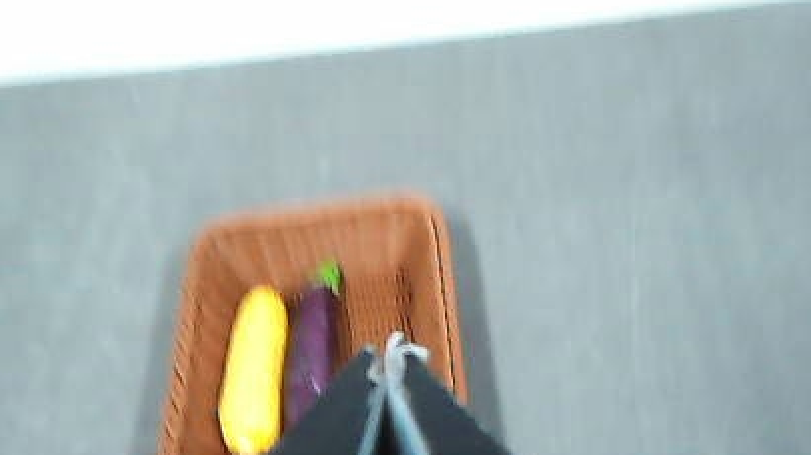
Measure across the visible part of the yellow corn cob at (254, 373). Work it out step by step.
Physical span: about 3.7 cm
Opposite edges: (224, 371), (280, 375)
Span in the image = sqrt((280 - 224)^2 + (375 - 371)^2) = 56 px
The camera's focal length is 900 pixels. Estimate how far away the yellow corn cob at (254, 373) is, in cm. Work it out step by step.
Distance = focal length * physical span / span in the image = 900 * 3.7 / 56 = 59.5 cm
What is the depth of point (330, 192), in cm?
77.8
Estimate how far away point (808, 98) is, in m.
0.800
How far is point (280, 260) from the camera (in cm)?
68.6
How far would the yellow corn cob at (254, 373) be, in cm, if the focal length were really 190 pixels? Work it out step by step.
Distance = focal length * physical span / span in the image = 190 * 3.7 / 56 = 12.6 cm
